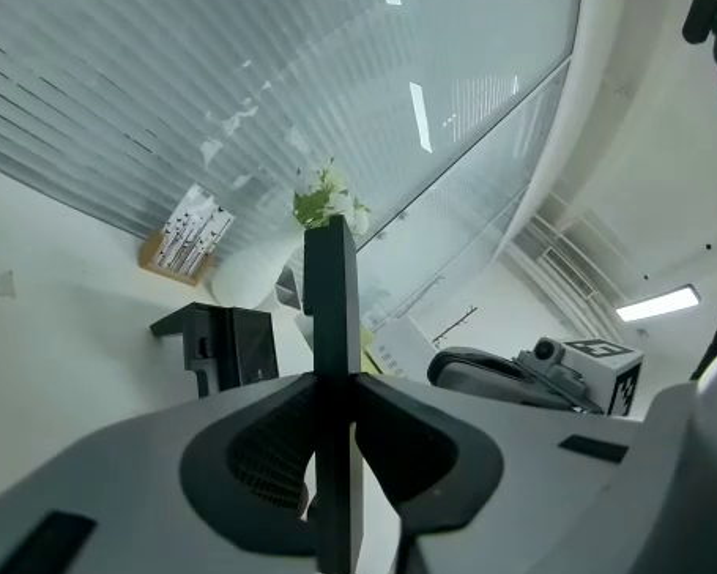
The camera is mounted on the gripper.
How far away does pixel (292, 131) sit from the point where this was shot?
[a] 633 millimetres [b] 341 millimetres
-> b
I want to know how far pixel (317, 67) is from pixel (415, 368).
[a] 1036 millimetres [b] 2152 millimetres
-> a
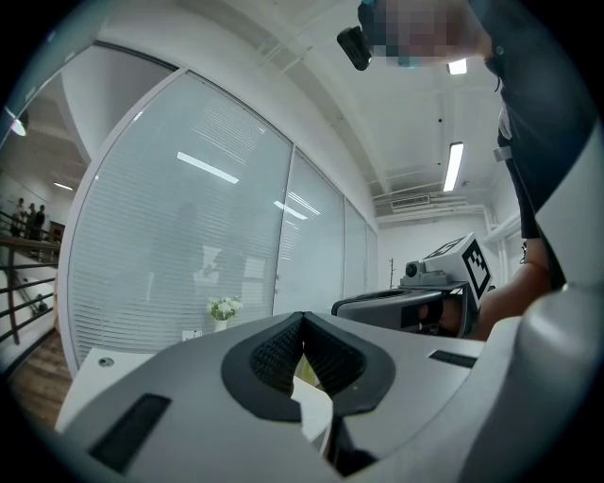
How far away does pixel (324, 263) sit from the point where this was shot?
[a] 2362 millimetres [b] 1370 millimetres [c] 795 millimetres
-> b
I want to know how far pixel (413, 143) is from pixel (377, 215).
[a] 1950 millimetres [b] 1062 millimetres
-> a
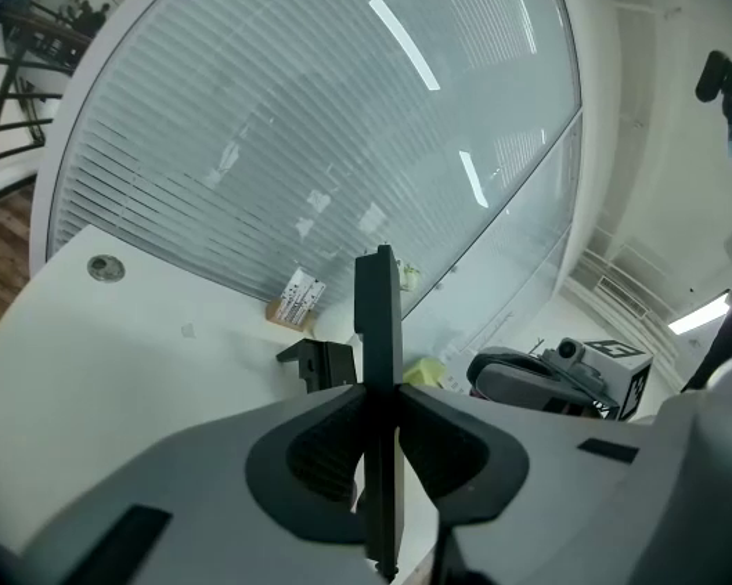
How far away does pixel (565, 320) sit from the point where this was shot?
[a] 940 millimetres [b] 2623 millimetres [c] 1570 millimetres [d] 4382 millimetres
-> b
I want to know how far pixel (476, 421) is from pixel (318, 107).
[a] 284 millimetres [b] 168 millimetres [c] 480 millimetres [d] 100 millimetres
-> c
